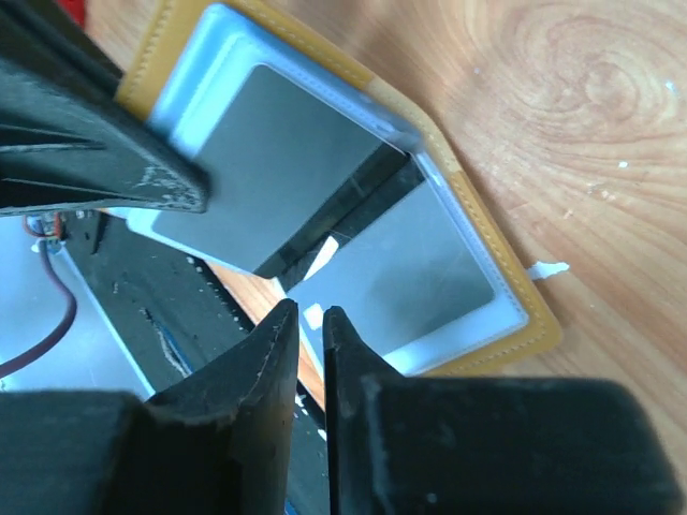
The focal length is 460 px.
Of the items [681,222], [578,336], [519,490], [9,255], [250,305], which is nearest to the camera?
[519,490]

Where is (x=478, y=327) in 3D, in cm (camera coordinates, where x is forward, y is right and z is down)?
(14.9, 4.3, 2.3)

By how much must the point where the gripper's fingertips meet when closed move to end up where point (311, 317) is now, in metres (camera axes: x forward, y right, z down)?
(0.040, -0.002, 0.007)

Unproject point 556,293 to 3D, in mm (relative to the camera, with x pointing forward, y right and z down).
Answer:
(135, 61, 10)

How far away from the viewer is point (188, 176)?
14.5 centimetres

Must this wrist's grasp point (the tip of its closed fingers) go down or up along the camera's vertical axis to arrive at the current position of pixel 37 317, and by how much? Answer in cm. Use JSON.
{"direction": "down", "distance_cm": 4.4}

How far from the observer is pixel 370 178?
15.2 centimetres

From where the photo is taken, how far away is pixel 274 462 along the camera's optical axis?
0.102 meters

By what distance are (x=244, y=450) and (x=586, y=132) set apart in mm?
112

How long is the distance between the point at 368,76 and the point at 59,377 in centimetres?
47.0

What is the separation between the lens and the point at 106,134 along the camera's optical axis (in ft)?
0.432

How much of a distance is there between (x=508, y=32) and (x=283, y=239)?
100 mm

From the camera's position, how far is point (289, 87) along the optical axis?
0.411ft

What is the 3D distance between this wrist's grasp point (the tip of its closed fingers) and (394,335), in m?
0.036

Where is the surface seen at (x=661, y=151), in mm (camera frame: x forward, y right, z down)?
(112, 76, -25)

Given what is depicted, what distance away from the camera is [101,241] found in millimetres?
319

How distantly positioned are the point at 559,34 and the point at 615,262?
2.41 inches

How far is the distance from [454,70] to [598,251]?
6.7cm

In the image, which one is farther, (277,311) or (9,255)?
(9,255)

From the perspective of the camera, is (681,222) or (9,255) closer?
(681,222)

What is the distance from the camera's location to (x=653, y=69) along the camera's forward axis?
0.110 metres

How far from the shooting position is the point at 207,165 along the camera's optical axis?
0.147 meters

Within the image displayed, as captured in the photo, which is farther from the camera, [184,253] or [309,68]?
[184,253]

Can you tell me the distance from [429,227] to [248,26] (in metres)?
0.079

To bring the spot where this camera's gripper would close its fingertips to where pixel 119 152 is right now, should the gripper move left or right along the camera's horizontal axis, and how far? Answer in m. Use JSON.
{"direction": "left", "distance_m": 0.057}

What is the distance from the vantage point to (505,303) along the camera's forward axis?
5.57 inches

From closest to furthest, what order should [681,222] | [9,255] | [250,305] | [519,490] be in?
[519,490], [681,222], [250,305], [9,255]
